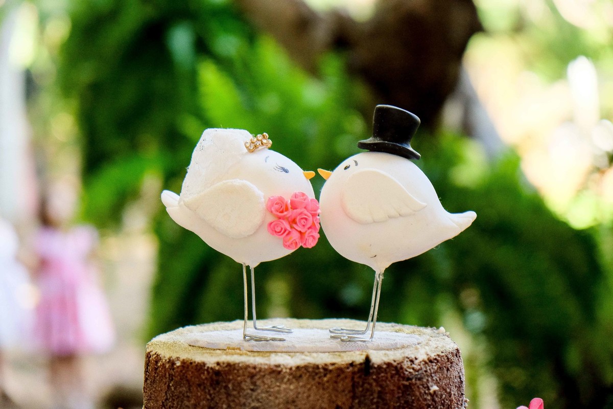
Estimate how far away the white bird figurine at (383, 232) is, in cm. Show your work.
Opposite edges: (375, 108), (375, 330)
Physical span ≈ 10.5 cm
Apparent span = 330 − 108 = 222 px
Focal length ≈ 1410 px
Distance = focal length × physical span ÷ apparent span = 1410 × 10.5 ÷ 222 = 66.7 cm
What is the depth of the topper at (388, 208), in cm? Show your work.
Opposite edges: (374, 110), (374, 331)
Physical span ≈ 10.4 cm
Apparent span = 331 − 110 = 221 px
Distance = focal length × physical span ÷ apparent span = 1410 × 10.4 ÷ 221 = 66.4 cm
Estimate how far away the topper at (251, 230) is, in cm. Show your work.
Opposite edges: (190, 162), (292, 331)
Physical span ≈ 9.3 cm
Apparent span = √((292 − 190)² + (331 − 162)²) = 197 px
Distance = focal length × physical span ÷ apparent span = 1410 × 9.3 ÷ 197 = 66.6 cm
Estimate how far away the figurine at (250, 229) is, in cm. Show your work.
Opposite edges: (190, 161), (291, 330)
Physical span ≈ 9.3 cm
Apparent span = √((291 − 190)² + (330 − 161)²) = 197 px
Distance = focal length × physical span ÷ apparent span = 1410 × 9.3 ÷ 197 = 66.6 cm
